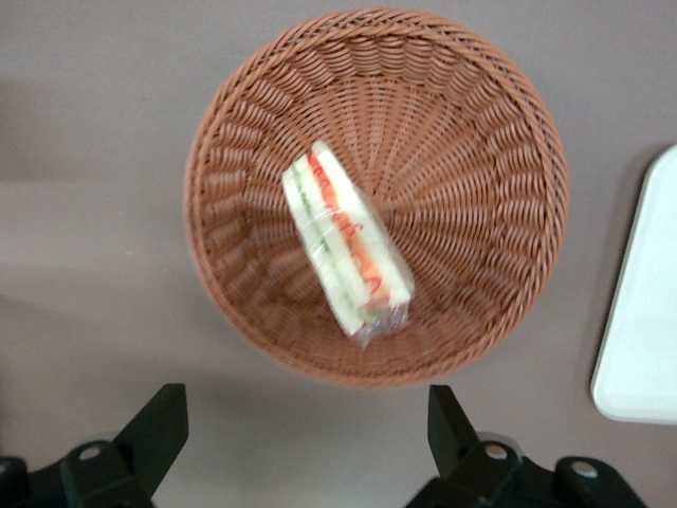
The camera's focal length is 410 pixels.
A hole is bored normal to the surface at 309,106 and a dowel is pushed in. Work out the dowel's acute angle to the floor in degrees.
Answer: 84°.
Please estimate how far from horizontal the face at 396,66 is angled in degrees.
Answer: 66°.
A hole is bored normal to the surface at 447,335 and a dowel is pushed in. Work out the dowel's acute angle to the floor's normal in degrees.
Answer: 56°.
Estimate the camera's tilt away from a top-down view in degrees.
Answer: 16°.
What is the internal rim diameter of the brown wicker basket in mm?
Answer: 273 mm.
